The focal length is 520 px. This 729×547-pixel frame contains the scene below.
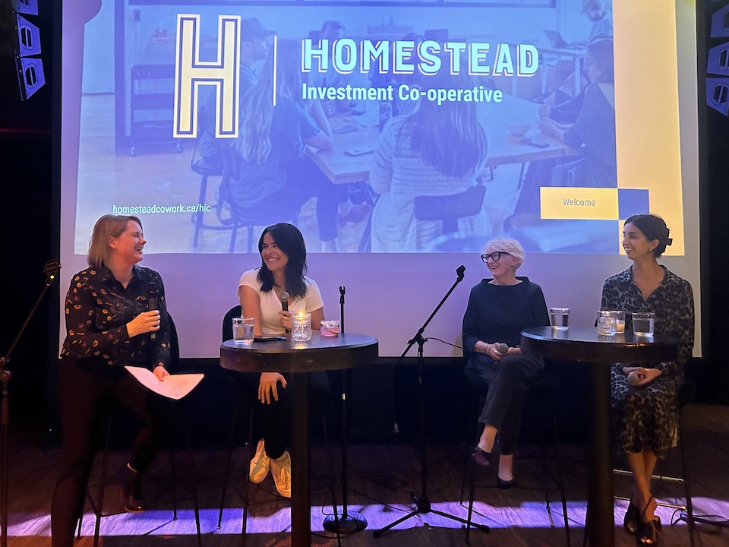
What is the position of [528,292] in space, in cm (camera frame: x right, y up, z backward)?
(95, -11, -308)

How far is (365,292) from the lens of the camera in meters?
3.37

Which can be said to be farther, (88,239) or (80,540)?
(88,239)

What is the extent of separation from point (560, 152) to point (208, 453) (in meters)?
3.05

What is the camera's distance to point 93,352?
81.7 inches

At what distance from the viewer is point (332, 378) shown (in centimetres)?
364

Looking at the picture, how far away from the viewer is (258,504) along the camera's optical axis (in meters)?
2.65

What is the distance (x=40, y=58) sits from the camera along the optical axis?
3.38 m

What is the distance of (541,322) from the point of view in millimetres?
3022

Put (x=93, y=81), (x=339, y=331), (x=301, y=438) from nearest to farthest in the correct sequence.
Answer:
(x=301, y=438) < (x=339, y=331) < (x=93, y=81)

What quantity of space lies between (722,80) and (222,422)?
395 centimetres

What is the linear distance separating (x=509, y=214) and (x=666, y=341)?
1.61 meters

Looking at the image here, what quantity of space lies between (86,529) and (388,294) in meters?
2.03

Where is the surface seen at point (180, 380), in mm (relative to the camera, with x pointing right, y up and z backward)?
(-790, -458, -2225)

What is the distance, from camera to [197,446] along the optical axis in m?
3.58

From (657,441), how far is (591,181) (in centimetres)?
170

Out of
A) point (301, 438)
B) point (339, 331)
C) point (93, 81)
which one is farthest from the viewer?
point (93, 81)

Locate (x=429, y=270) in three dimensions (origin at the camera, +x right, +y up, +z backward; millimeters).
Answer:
(414, 22, -3375)

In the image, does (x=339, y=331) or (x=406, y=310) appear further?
(x=406, y=310)

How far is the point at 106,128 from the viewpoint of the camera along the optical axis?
328 centimetres

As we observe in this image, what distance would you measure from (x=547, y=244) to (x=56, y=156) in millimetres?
3202

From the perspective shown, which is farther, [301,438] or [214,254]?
[214,254]

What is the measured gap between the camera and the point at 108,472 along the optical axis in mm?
3150
